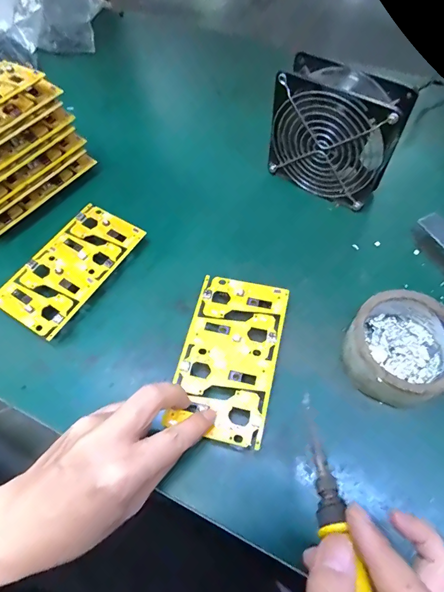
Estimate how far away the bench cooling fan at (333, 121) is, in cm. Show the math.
Edge pixels: (276, 75), (405, 127)
Real size ~ 14.0 cm
Apparent size = sqrt((405 - 276)**2 + (127 - 75)**2) = 139 px
Focal length ~ 370 px
Distance = focal length * real size / apparent size = 370 * 14.0 / 139 = 37.3 cm
